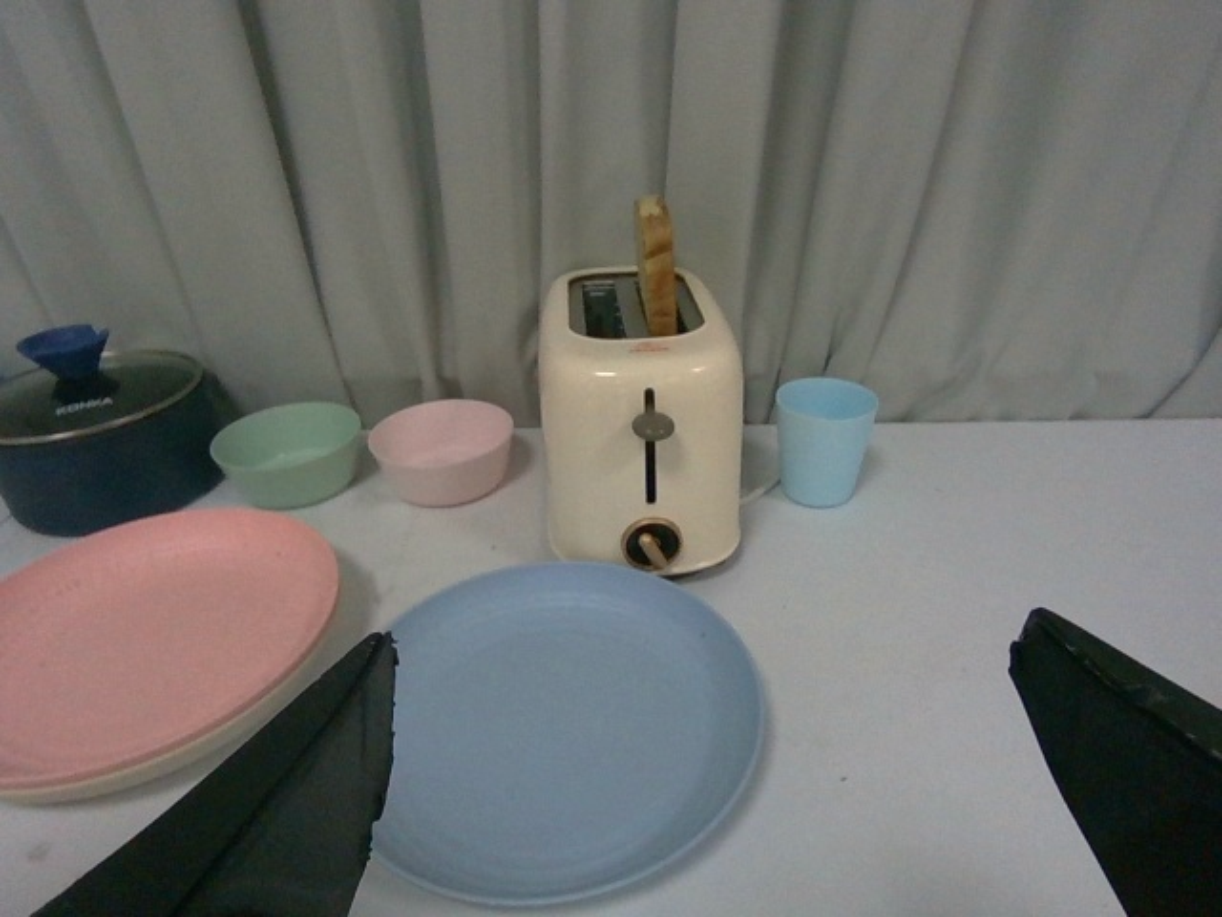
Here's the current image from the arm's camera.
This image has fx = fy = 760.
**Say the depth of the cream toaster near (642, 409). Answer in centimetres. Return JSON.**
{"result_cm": 44.7}

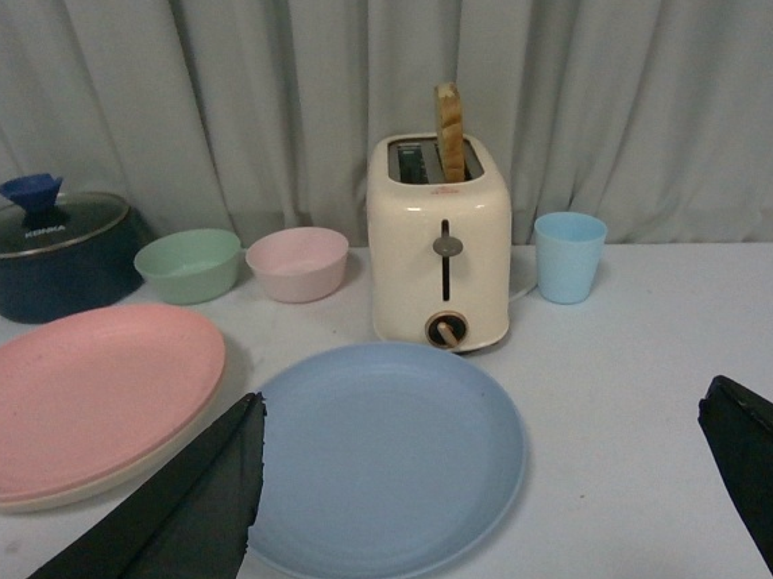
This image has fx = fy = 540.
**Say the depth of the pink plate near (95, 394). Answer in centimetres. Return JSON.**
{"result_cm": 47.8}

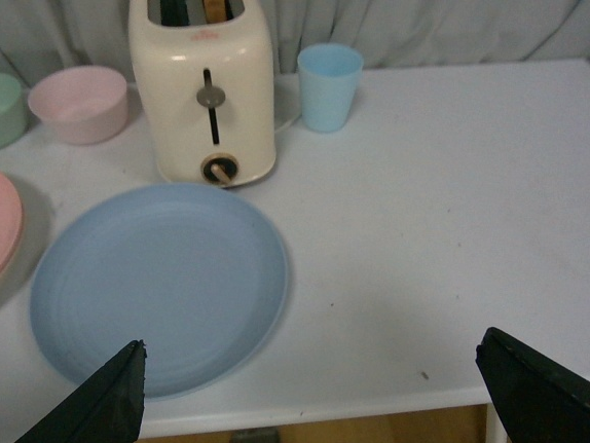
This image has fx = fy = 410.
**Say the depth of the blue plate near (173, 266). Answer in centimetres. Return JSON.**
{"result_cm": 39.5}

